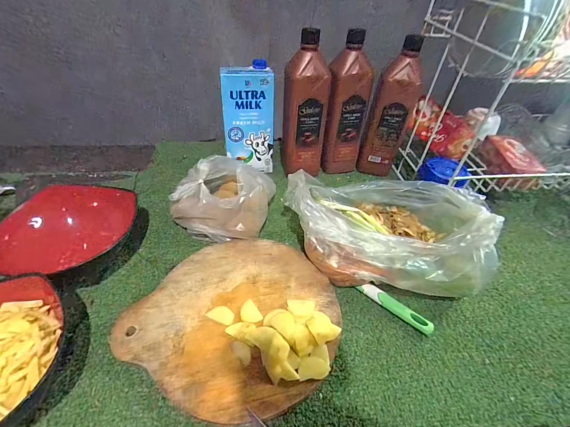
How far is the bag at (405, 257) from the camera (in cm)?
42.9
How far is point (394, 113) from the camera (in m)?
0.522
